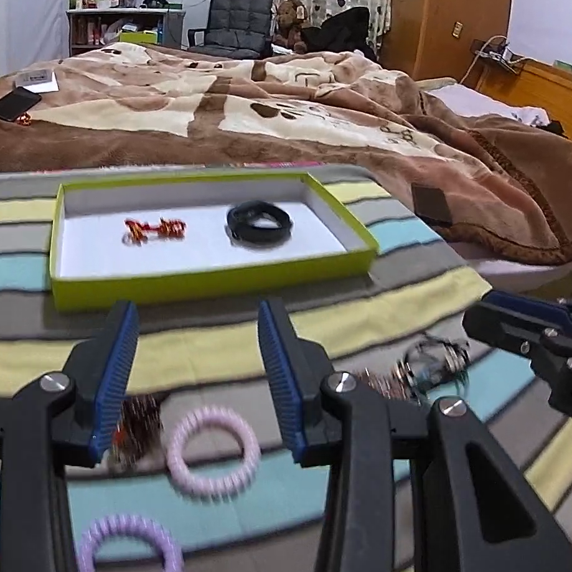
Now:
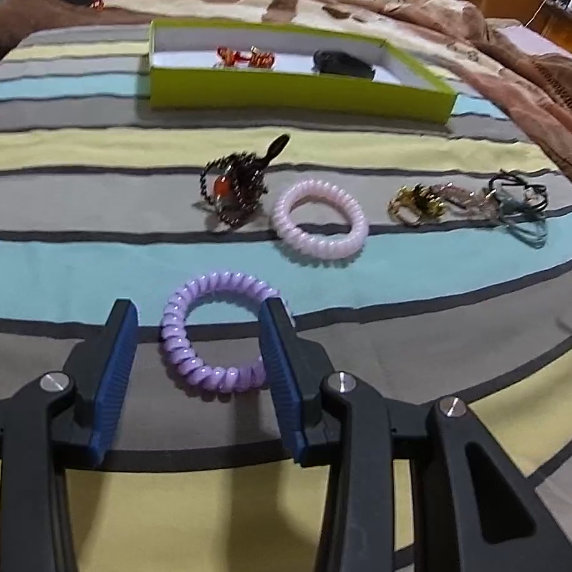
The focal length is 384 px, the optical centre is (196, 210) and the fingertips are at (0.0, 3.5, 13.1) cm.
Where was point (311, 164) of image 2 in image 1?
[211, 379]
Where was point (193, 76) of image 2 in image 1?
[95, 286]
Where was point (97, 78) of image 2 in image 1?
[7, 262]
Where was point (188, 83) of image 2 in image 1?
[90, 292]
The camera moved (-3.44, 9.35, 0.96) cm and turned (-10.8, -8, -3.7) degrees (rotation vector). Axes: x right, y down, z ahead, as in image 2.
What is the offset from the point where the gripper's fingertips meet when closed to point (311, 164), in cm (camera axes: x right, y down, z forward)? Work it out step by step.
Same point in image 1: (211, 379)
Lens distortion: too large to triangulate
Estimated depth: about 23.2 cm
Right of the camera: about 7.2 cm
Down from the camera: about -2.9 cm
Offset = (right, down, depth) - fingertips = (7.2, -2.9, 23.2) - (0.0, 3.5, 13.1) = (7.2, -6.4, 10.1) cm
Between the fingers? no
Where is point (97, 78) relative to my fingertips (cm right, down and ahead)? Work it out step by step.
Same point in image 1: (7, 262)
Lens distortion: too large to triangulate
Estimated depth: about 32.1 cm
Right of the camera: about -8.8 cm
Down from the camera: about -11.8 cm
Offset = (right, down, depth) - fingertips = (-8.8, -11.8, 32.1) - (0.0, 3.5, 13.1) = (-8.8, -15.3, 19.0) cm
Between the fingers? no
